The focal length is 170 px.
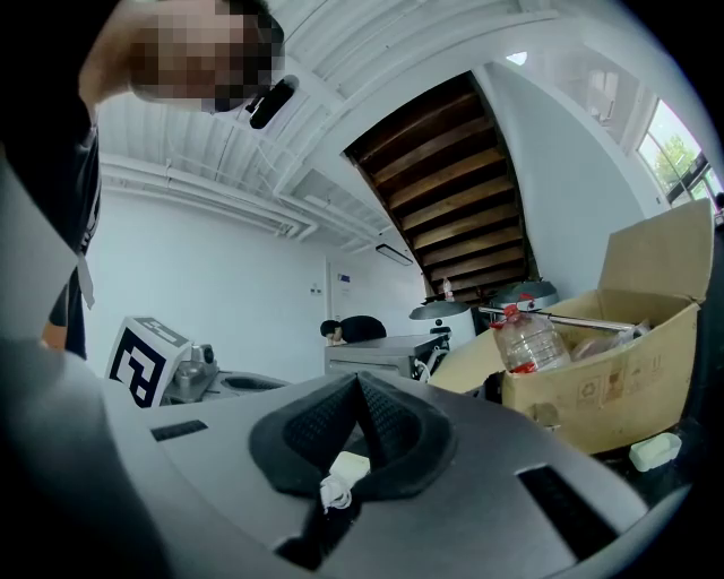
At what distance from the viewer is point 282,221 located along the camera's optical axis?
184.7cm

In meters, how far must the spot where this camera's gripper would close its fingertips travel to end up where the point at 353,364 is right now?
0.692

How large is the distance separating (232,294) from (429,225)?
7.398ft

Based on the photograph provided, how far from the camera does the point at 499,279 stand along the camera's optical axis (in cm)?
173.0

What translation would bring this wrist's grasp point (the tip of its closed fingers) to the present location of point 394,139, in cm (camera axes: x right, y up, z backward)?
(26.4, 125.0, -101.9)

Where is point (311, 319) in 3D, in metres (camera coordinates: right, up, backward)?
(-0.678, -0.438, -2.199)

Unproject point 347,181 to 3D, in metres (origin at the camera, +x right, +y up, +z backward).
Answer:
(-0.145, 1.036, -1.523)

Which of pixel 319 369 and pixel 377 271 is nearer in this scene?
pixel 319 369

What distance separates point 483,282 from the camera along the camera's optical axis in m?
1.845

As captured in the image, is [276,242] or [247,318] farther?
[276,242]

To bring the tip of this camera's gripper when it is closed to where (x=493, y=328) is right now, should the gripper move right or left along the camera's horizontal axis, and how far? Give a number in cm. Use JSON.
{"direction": "right", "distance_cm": 59.1}

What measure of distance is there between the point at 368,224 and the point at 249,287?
168.4 cm

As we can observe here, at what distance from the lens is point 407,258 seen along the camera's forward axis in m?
3.317

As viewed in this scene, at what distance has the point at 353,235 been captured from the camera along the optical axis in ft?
8.909

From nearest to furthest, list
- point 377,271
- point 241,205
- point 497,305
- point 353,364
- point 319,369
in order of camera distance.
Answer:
point 353,364, point 497,305, point 241,205, point 319,369, point 377,271

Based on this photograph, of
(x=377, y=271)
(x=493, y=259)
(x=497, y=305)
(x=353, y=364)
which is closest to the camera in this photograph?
(x=353, y=364)

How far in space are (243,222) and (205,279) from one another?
0.859 m

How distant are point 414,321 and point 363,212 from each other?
5.721 feet

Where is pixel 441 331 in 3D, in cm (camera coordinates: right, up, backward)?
(56.9, -32.6, -114.2)

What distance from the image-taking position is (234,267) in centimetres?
167.2

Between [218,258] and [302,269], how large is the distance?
105.6 centimetres

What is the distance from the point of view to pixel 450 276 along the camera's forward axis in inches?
77.73

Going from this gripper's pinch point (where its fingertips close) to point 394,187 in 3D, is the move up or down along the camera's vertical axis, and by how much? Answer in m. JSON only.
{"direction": "up", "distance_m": 1.009}

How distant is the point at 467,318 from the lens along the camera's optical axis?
115.1 centimetres

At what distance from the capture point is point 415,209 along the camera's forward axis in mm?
1614

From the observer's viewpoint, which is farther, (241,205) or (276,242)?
(276,242)

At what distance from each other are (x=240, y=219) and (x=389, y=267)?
284.8cm
